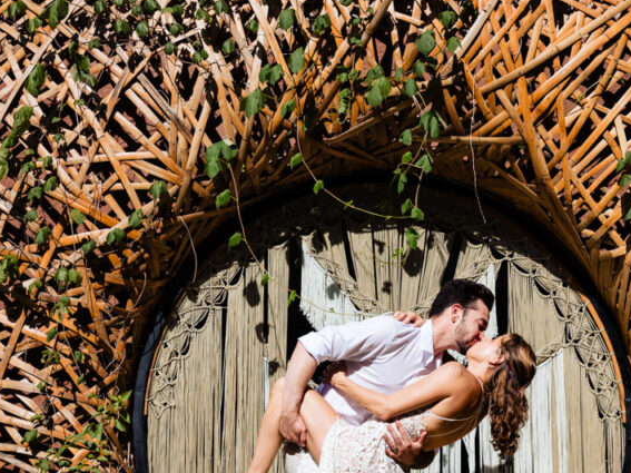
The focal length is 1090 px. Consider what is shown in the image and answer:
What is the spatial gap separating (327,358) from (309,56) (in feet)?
3.39

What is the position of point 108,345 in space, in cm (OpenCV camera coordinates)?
(-70, 37, 368)

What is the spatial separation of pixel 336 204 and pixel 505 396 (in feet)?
3.35

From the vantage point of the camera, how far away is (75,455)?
3.58 metres

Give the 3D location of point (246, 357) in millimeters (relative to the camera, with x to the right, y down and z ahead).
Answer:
(-247, 435, 3895)

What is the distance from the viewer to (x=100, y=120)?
371 centimetres

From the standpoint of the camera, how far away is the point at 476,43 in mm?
3731

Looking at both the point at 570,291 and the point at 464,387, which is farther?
the point at 570,291

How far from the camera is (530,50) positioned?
3.75 metres

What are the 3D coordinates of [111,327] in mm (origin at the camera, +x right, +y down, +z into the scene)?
(-687, 309, 3690)

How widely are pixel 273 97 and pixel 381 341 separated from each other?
2.97 feet

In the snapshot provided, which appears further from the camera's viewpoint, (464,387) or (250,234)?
(250,234)

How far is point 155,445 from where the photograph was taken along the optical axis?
379cm

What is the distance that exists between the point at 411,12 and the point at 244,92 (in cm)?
64

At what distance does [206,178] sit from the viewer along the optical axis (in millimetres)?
3698

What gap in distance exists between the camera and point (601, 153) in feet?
12.4

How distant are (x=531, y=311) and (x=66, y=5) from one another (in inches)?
76.4

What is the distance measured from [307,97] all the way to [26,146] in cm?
96

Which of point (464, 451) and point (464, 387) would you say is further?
point (464, 451)

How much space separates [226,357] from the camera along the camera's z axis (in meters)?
3.89

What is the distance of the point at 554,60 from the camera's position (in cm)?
376
